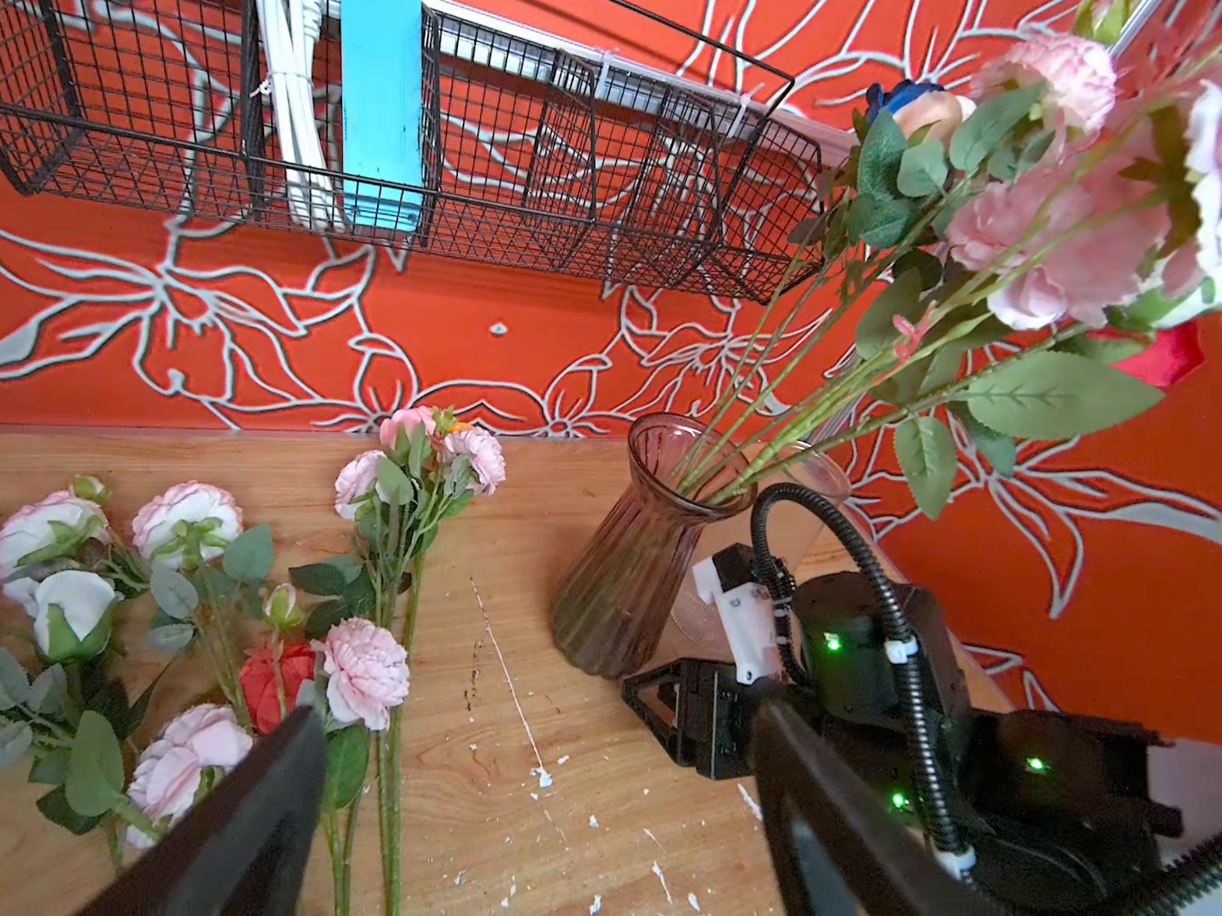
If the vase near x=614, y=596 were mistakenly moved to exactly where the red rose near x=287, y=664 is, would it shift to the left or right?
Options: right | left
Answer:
left
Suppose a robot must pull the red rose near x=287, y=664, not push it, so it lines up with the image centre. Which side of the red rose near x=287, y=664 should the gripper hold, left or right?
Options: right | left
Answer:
right
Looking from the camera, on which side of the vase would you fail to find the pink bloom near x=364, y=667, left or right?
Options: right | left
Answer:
right
